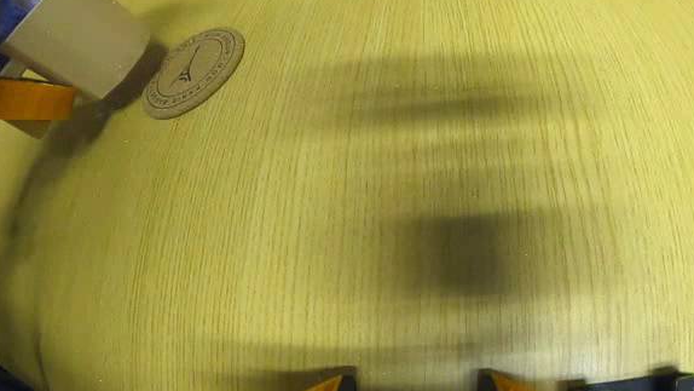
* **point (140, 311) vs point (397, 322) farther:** point (140, 311)
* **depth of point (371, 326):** 16 cm
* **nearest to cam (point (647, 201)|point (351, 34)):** point (647, 201)
